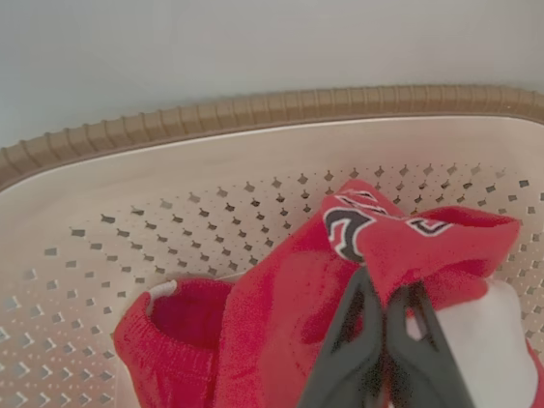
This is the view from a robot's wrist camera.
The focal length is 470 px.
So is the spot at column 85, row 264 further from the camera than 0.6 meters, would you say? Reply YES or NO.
NO

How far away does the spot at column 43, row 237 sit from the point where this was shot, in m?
0.224 meters

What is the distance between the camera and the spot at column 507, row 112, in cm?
19.8 centimeters

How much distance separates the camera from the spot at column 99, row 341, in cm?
27.3 centimeters

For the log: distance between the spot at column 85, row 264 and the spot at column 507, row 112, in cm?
21.0 centimeters

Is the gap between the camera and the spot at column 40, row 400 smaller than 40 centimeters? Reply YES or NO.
YES

